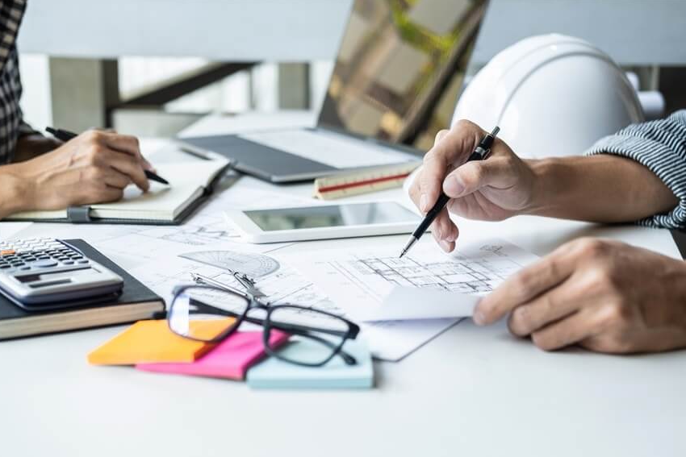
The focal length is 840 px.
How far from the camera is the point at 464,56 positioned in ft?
4.61

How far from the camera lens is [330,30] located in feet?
7.07

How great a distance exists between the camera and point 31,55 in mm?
2269

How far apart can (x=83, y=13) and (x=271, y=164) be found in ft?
3.78

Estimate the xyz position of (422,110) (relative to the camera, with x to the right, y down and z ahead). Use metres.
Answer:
(0.14, -0.20, 1.45)

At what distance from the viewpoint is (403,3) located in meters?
1.54

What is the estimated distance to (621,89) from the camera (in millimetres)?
1237

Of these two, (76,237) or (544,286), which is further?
(76,237)

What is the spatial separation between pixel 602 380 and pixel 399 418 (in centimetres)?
17

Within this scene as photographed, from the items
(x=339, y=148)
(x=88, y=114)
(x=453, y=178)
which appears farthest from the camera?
(x=88, y=114)

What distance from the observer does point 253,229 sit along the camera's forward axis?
0.97m

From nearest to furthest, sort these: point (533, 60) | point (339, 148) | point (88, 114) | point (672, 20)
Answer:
1. point (533, 60)
2. point (339, 148)
3. point (672, 20)
4. point (88, 114)

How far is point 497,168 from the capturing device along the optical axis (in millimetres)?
909

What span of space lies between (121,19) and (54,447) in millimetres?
1848

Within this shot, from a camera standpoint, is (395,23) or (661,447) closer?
(661,447)

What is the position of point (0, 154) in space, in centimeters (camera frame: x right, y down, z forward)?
(-57, -12, 139)

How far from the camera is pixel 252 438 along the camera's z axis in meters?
0.55

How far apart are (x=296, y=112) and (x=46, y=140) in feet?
2.24

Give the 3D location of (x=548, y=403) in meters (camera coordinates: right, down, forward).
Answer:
(0.15, 0.13, 0.60)

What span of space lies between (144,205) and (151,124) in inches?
56.6

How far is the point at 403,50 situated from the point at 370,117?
13cm

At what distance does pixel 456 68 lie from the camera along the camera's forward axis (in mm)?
1410
